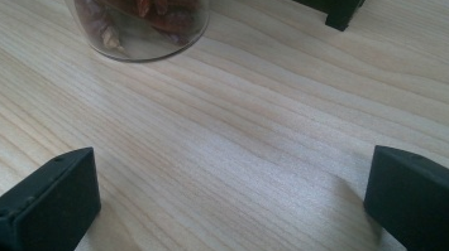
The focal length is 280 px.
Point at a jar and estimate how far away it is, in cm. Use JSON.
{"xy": [142, 22], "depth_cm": 10.9}
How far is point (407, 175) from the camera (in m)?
0.07
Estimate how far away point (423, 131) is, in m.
0.11
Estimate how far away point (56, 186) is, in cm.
6.4
